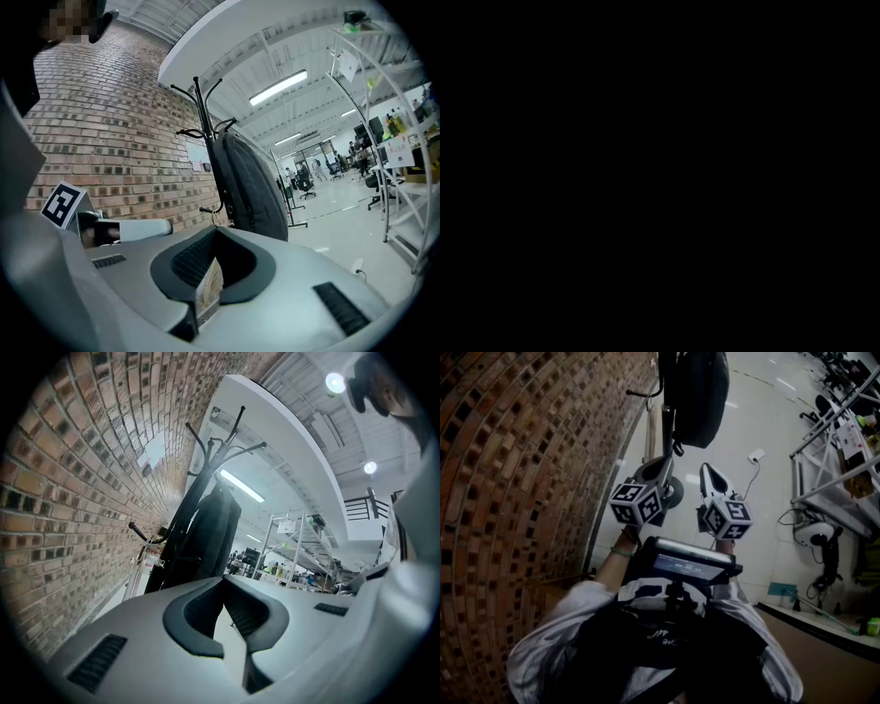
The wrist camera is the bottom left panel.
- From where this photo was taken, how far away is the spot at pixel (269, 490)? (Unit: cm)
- 237.7 centimeters
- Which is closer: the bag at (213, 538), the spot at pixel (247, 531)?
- the bag at (213, 538)
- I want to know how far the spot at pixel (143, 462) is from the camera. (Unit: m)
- 0.571 meters
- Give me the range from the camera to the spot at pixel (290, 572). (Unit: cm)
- 101.8 centimeters
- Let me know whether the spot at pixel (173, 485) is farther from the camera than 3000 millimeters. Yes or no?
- no
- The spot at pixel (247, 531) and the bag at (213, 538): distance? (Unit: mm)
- 4022 millimeters
